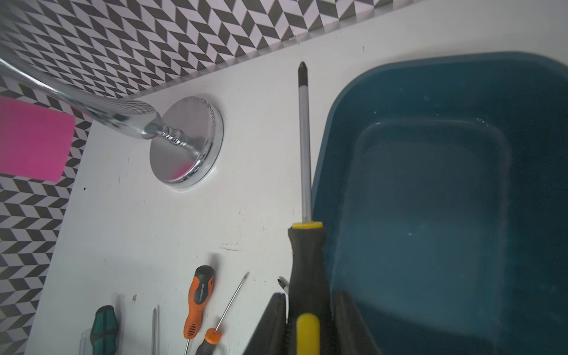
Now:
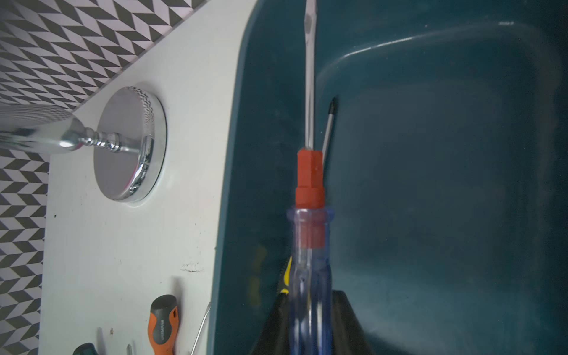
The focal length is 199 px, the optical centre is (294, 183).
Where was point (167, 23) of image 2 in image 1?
[232, 54]
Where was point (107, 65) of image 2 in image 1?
[169, 72]
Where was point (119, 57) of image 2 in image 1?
[182, 68]
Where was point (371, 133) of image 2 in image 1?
[390, 170]
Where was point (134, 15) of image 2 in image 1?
[210, 44]
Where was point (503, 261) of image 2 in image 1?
[463, 259]
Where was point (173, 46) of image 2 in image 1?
[239, 74]
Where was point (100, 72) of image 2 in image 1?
[160, 76]
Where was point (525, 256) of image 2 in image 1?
[476, 258]
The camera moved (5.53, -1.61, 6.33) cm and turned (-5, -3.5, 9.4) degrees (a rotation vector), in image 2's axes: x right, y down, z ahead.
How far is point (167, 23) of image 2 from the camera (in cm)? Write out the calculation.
Same point in image 1: (232, 54)
Lens distortion: small, but non-square pixels can throw off triangulation
Depth by eye: about 27.6 cm
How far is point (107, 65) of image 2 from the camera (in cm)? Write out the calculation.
Same point in image 1: (169, 72)
Lens distortion: small, but non-square pixels can throw off triangulation
Depth by eye: about 33.7 cm
